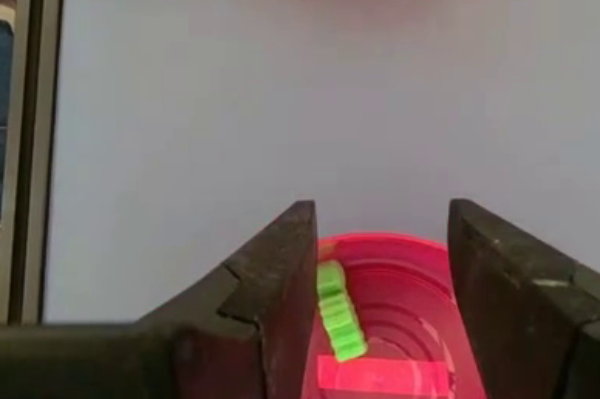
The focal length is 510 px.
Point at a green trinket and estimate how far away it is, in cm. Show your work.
Pixel: (336, 310)
Edge pixels: (323, 263), (352, 358)
Size in the image = √((352 - 323)² + (358 - 263)²) = 99 px
Real size ≈ 3.3 cm
Depth = focal length · real size / size in the image = 510 · 3.3 / 99 = 17.0 cm
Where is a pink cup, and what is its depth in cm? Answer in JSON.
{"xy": [393, 317], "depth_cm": 18.8}
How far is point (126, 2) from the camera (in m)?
0.21
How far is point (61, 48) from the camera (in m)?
0.21
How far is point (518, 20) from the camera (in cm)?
19.2
